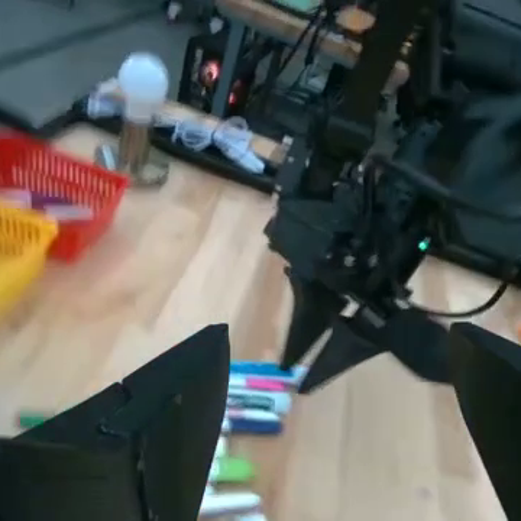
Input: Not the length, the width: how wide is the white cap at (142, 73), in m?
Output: About 0.055m.
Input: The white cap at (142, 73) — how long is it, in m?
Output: About 0.079m.
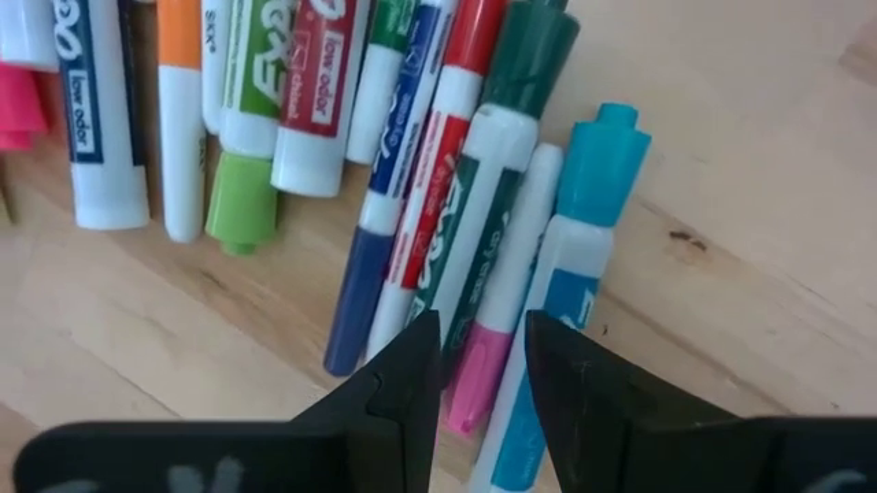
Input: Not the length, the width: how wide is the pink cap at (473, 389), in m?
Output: About 0.012m.
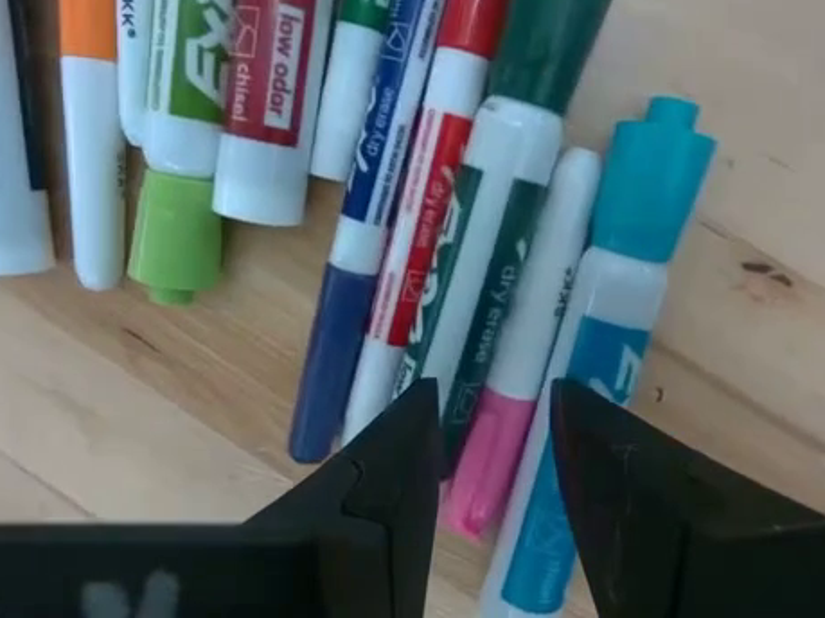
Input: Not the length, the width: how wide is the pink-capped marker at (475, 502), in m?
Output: About 0.010m.
